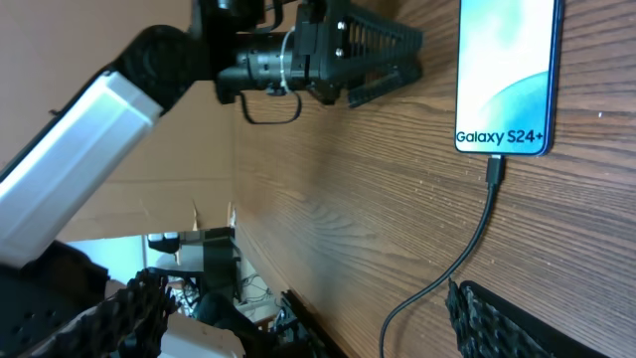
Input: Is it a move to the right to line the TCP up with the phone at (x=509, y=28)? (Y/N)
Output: Y
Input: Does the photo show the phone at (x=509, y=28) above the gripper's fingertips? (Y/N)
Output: Y
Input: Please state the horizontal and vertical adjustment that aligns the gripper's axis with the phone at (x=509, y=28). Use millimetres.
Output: right 142 millimetres, up 73 millimetres
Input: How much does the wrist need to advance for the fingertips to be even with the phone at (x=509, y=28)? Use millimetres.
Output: 189 millimetres
